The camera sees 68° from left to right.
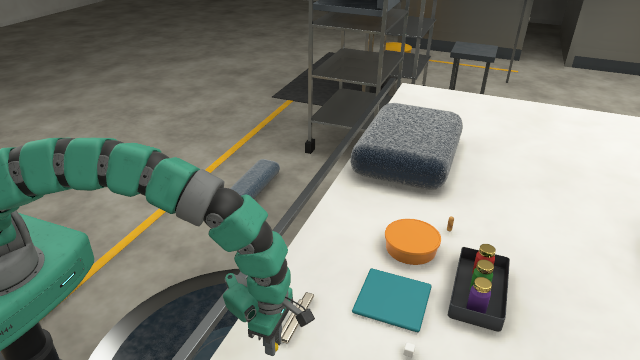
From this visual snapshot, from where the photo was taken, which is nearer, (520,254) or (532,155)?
(520,254)

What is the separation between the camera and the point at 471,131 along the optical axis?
89.25 inches

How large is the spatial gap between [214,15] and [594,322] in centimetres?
726.4

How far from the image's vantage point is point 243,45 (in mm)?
6115

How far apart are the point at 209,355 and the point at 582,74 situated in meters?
5.134

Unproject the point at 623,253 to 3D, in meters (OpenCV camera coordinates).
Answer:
(0.966, 0.234, 1.523)

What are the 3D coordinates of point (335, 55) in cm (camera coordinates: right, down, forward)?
(12.2, -98.3, 377.9)

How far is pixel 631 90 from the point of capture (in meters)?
4.970

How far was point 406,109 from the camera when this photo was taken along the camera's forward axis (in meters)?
2.124

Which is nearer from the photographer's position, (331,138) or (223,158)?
(223,158)

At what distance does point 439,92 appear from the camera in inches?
105.95

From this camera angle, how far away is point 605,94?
4.860m

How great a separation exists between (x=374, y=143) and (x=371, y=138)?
0.141ft

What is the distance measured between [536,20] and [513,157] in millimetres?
6360

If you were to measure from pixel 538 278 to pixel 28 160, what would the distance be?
4.369 ft

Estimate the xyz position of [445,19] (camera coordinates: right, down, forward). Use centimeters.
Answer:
(152.9, -195.6, 583.0)

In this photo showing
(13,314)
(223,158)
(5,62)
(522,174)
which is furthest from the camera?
(5,62)

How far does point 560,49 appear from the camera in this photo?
620.2 cm

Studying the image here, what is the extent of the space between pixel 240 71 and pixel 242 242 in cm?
470.0

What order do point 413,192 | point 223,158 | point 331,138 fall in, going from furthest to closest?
point 331,138
point 223,158
point 413,192

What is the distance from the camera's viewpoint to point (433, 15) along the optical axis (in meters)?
4.433

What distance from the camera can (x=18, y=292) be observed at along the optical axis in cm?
101.5

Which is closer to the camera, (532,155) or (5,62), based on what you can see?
(532,155)
